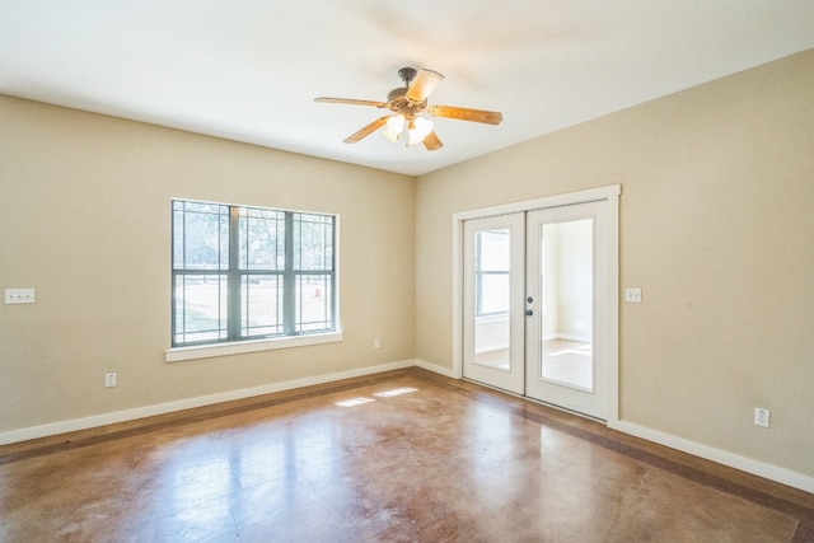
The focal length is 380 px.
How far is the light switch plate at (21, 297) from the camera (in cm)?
319.9
